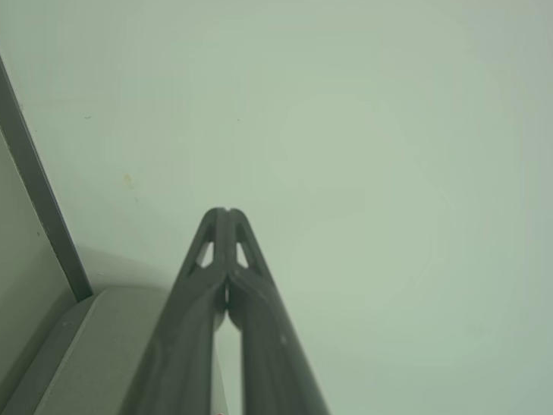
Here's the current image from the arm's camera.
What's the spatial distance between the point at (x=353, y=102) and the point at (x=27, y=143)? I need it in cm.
Approximately 57.7 centimetres.
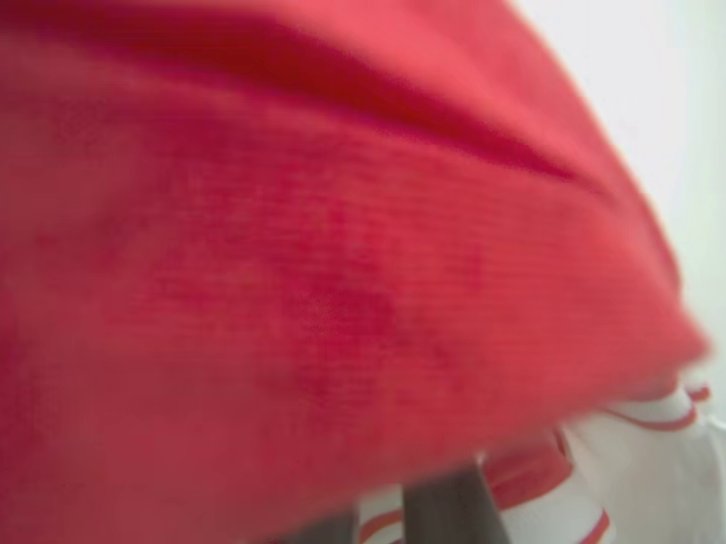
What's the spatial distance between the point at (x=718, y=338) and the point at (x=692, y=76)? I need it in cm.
Approximately 30.2 centimetres.
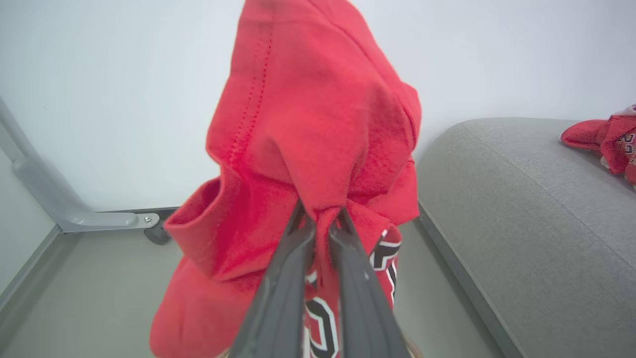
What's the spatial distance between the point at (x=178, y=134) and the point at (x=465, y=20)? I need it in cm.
Approximately 64.2 centimetres.
